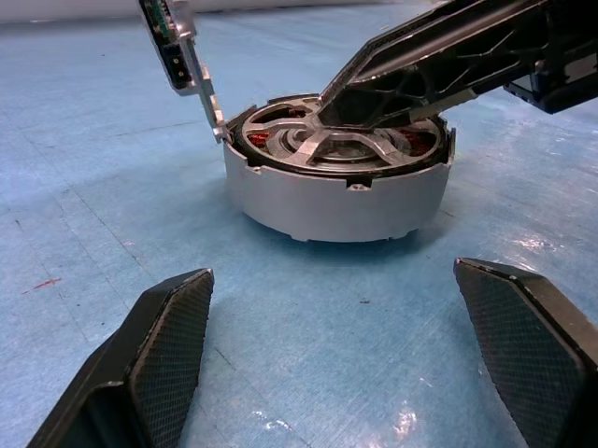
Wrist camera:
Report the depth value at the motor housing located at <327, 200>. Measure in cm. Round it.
11 centimetres
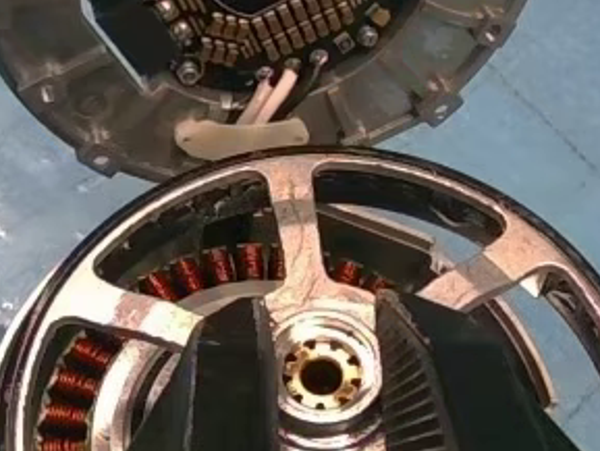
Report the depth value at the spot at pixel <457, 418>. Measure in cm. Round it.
7 centimetres
